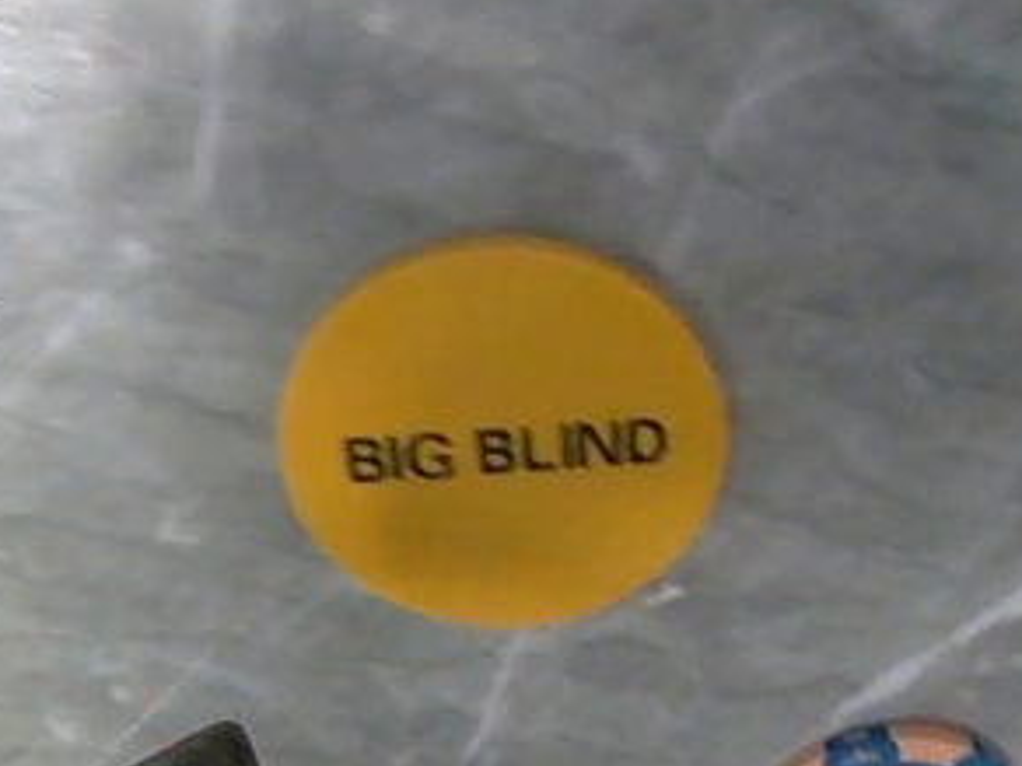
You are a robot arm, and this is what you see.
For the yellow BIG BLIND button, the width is 4.8 cm.
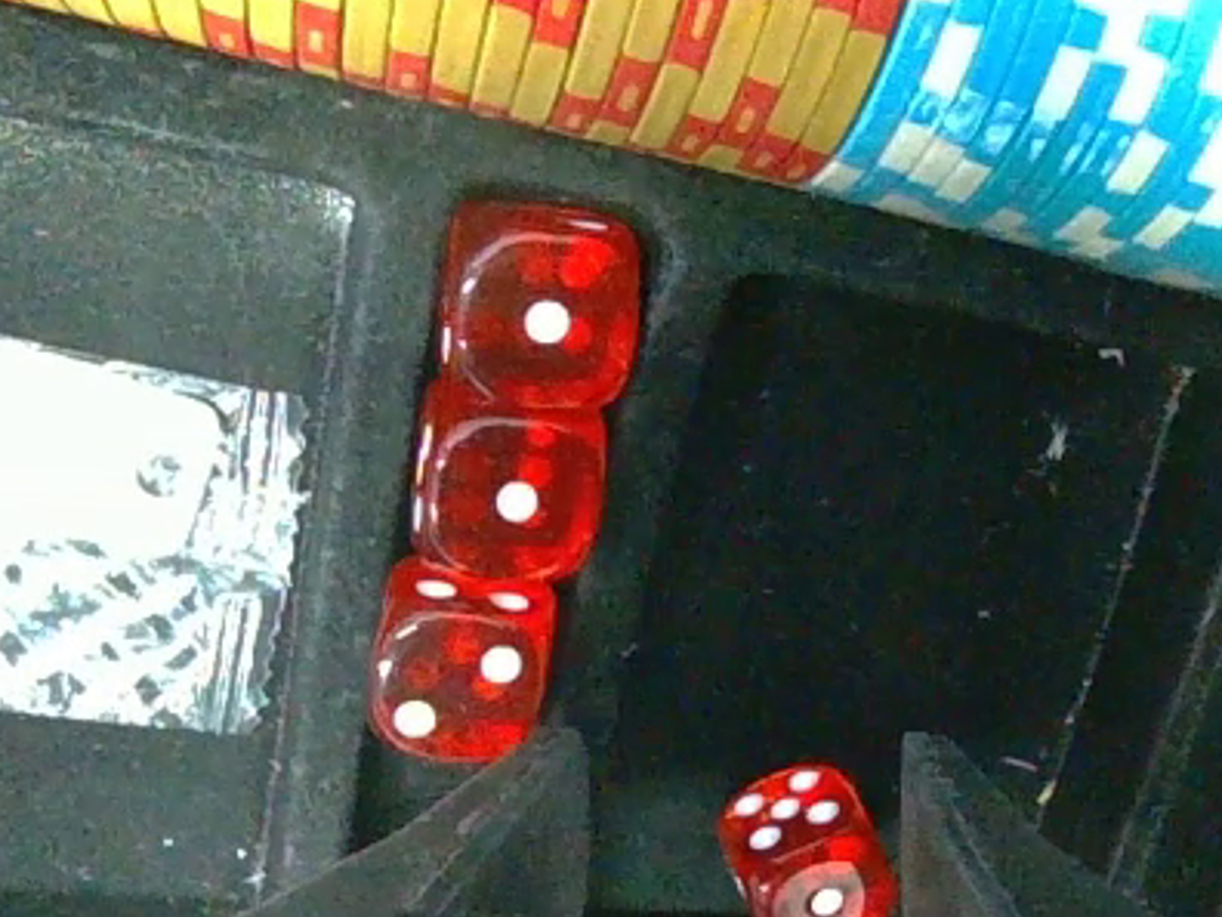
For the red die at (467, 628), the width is 1.8 cm.
